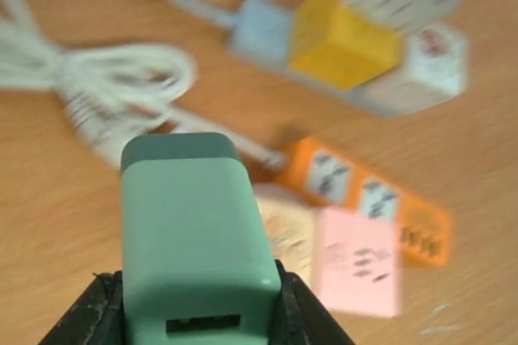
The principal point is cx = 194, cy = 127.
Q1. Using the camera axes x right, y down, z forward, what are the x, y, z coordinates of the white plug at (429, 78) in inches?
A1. 6.9, -1.5, 14.3

